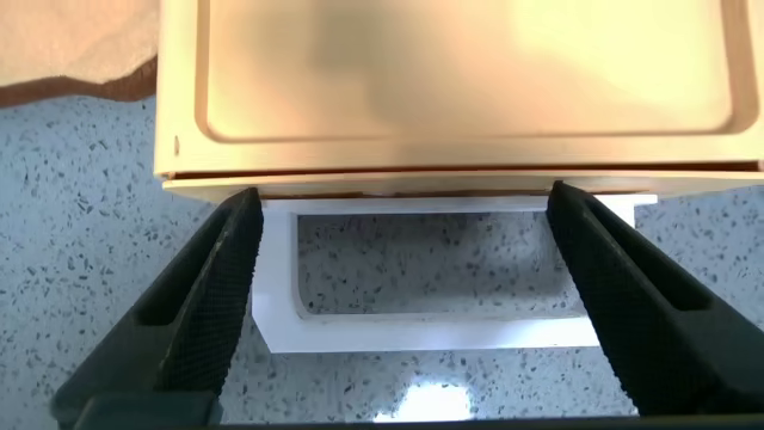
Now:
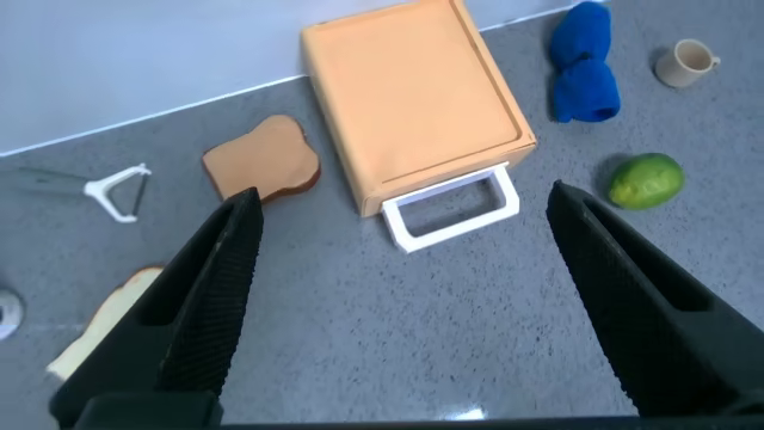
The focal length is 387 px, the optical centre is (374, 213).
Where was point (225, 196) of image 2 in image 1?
out of view
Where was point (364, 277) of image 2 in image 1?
hidden
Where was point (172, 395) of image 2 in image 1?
on the gripper
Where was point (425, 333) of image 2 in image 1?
out of view
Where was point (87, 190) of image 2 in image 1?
out of view
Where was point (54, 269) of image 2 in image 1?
out of view
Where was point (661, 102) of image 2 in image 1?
out of view
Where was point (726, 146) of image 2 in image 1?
out of view
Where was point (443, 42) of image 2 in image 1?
out of view
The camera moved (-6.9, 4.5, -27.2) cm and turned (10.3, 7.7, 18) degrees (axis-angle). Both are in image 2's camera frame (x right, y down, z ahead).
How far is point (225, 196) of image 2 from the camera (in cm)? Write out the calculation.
In image 1: out of view, so can't triangulate
Depth by eye ≈ 42.0 cm
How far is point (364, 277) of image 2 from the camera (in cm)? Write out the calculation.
In image 1: hidden, so can't triangulate
Depth by eye ≈ 42.8 cm
